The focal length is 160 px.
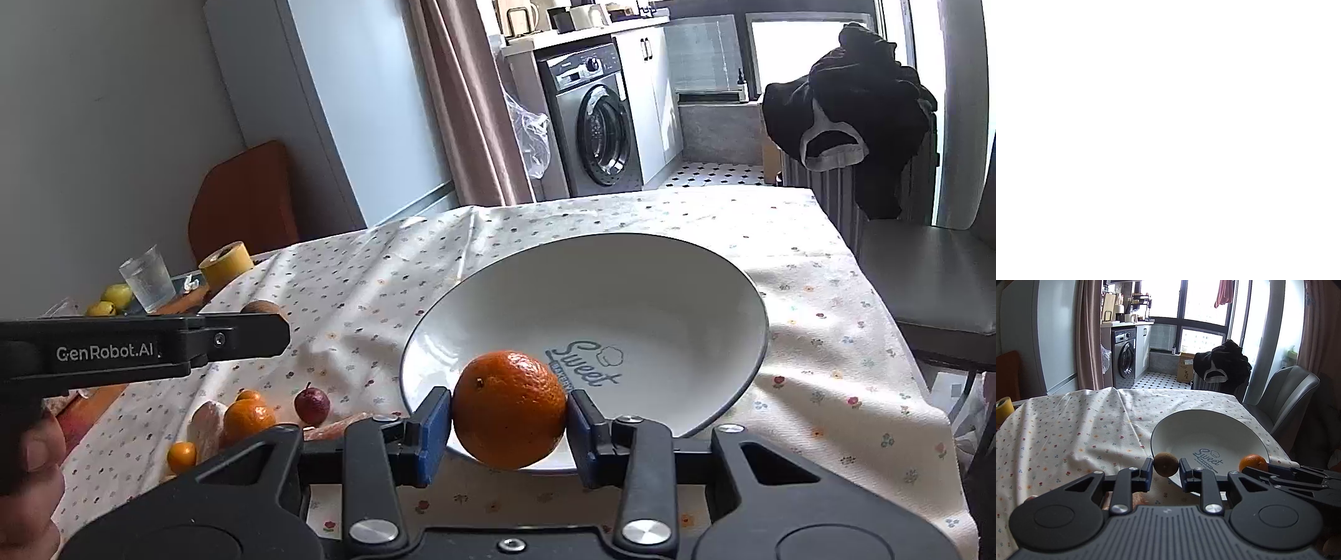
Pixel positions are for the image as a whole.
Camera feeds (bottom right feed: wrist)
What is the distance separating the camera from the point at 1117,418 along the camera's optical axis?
0.341m

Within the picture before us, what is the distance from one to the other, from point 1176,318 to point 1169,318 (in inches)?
4.67

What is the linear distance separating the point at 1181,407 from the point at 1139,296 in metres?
2.650

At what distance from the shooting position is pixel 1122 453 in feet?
0.847

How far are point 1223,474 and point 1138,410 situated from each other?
0.780 feet

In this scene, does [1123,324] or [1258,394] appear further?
[1123,324]

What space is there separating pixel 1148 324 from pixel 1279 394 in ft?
6.904

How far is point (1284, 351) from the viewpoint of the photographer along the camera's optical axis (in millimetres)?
890

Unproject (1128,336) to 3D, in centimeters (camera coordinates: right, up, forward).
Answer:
(-43.7, 99.6, 160.9)

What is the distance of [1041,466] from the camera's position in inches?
8.18

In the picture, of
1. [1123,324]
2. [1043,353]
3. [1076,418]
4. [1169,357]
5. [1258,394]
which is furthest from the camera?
[1169,357]

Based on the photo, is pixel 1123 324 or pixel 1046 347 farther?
pixel 1123 324

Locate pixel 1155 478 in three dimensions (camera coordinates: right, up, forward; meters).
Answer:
(-0.017, -0.082, 0.231)

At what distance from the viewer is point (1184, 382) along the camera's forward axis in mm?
2388

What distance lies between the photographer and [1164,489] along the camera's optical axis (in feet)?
0.708

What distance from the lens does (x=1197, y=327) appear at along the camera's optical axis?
87.95 inches

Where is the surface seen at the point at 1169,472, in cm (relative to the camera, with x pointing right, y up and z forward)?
(0.2, -4.5, 14.4)

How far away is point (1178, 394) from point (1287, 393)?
2.755 feet

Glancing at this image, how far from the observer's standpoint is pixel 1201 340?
239.6 cm

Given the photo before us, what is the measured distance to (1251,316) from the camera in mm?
1255

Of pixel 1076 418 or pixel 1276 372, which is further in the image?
pixel 1276 372

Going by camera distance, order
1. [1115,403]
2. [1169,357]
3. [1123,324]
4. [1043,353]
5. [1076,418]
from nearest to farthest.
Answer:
[1076,418], [1115,403], [1043,353], [1123,324], [1169,357]

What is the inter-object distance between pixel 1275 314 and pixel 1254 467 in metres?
1.217
